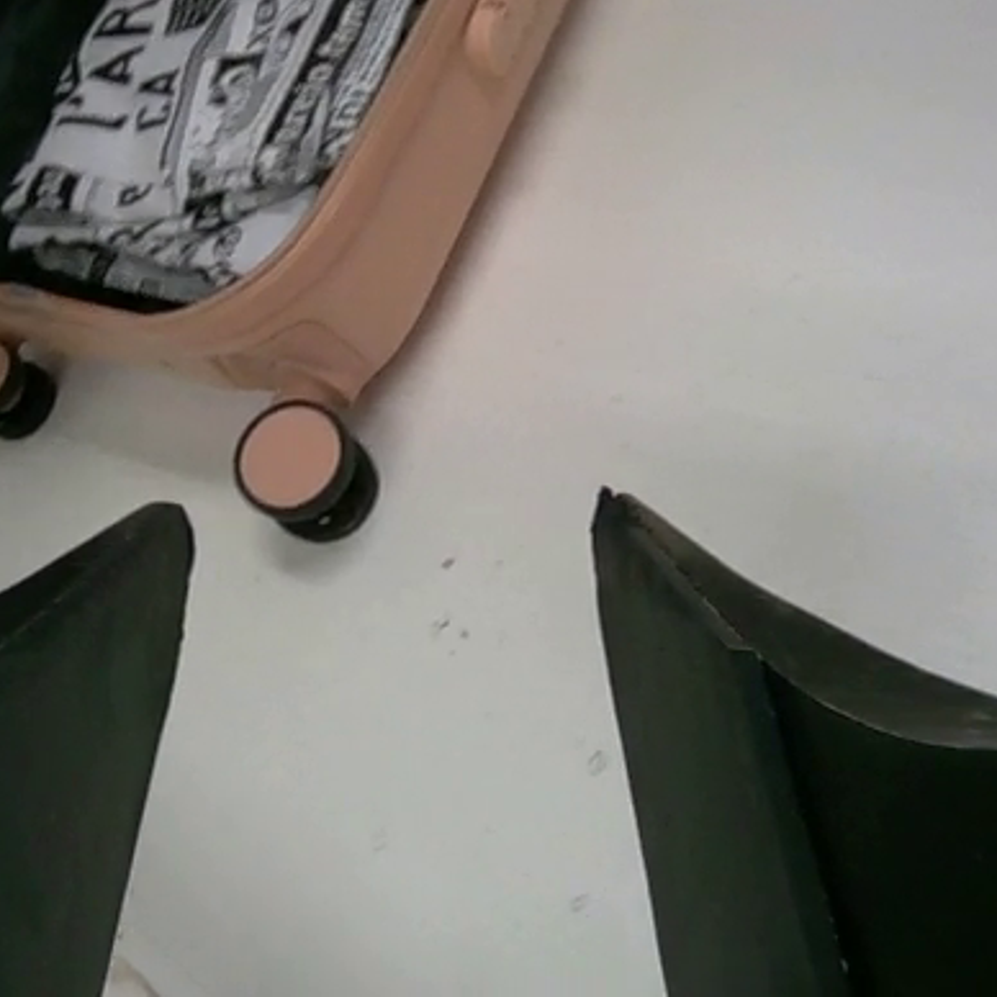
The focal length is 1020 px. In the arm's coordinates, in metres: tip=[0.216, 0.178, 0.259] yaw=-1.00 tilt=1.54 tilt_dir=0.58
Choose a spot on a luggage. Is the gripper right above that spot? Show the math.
Luggage: pixel (448, 150)
Where the gripper would land: (812, 858)
Offset right in the picture ~ -0.071 m
Offset up in the picture ~ 0.293 m
Picture right, in the arm's axes = (cos(yaw), sin(yaw)) = (cos(-1.00), sin(-1.00)) = (0.540, -0.841)
Picture up, in the arm's axes = (-sin(yaw), cos(yaw)) = (0.841, 0.540)
Move = offset right * picture right + offset up * picture up = -0.071 * (0.540, -0.841) + 0.293 * (0.841, 0.540) = (0.208, 0.218) m
Goal = tip + move = (0.216, 0.178) + (0.208, 0.218) = (0.424, 0.396) m
Length of the move = sqrt(0.208**2 + 0.218**2) = 0.301 m
Lined up (within 0.02 m)? 0.301 >= 0.02, so no
